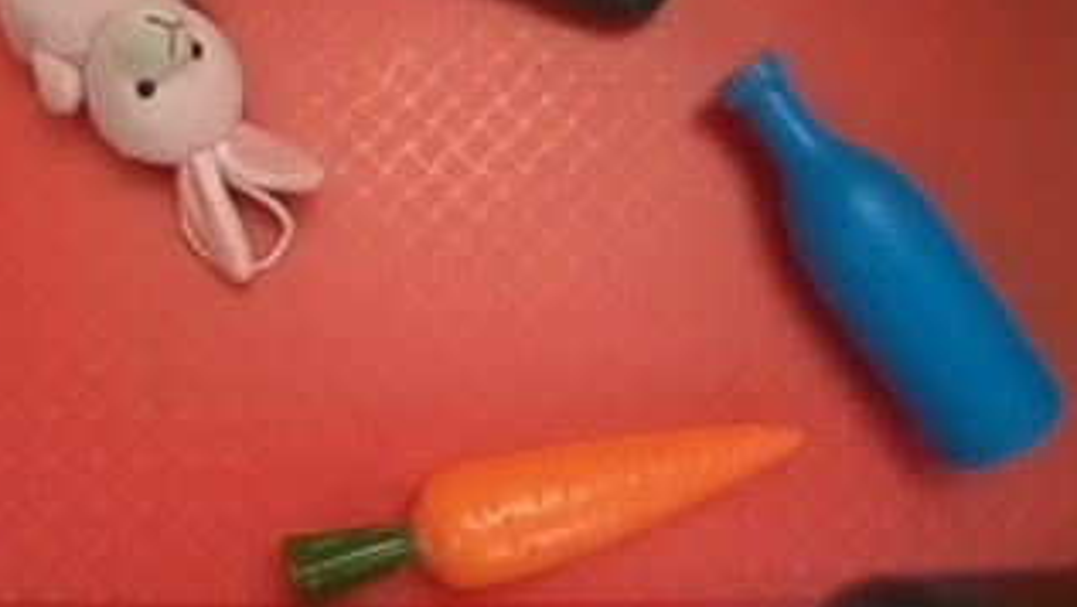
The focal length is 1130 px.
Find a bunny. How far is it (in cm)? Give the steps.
Location: (110, 35)
Edge pixels: (50, 109), (214, 25)
Apparent size = sqrt((214 - 50)**2 + (109 - 25)**2) = 184 px
Physical size ~ 4.3 cm
Distance from the camera = focal length * physical size / apparent size = 1130 * 4.3 / 184 = 26.4 cm
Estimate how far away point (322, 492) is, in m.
0.27
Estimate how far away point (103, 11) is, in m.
0.25
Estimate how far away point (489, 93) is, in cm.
28.1
